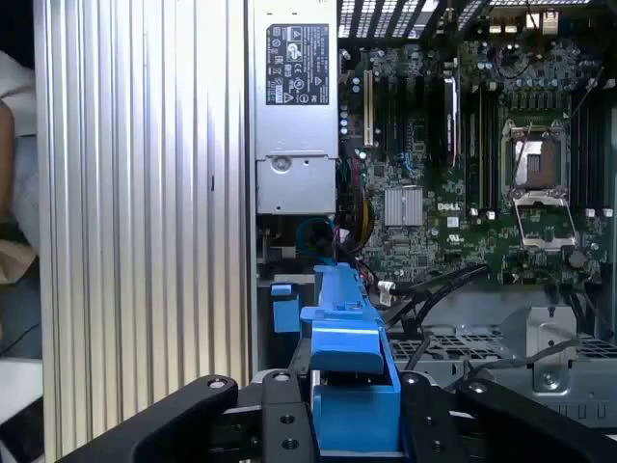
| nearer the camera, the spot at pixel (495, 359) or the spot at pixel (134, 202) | spot at pixel (495, 359) |
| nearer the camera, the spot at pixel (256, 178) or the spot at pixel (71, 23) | spot at pixel (256, 178) |
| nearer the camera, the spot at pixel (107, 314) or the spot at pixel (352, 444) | spot at pixel (352, 444) |
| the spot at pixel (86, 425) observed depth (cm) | 48 |
